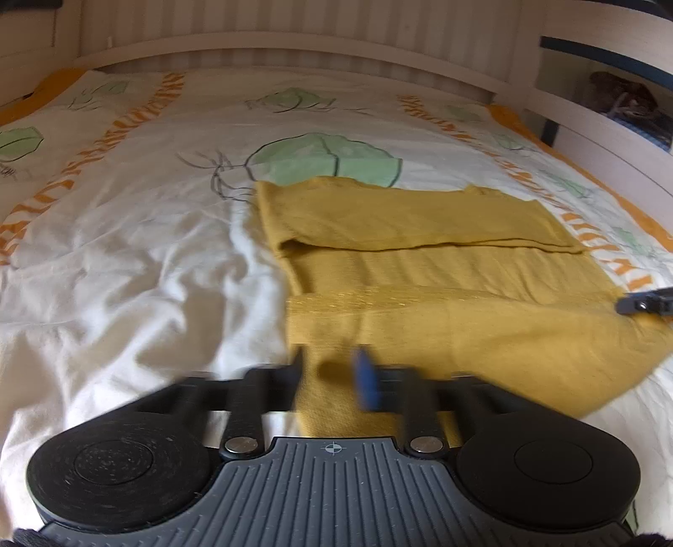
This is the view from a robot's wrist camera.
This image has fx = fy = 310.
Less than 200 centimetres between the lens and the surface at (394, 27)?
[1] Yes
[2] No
[1]
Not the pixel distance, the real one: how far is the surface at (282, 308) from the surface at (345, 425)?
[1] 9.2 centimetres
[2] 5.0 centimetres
[1]
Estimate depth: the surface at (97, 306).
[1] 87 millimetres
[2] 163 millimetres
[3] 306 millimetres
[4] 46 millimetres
[2]
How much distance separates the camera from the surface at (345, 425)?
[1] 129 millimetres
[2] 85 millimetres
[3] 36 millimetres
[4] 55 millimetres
[1]
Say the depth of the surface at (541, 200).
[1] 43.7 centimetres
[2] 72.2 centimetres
[1]
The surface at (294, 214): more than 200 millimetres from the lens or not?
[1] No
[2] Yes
[2]
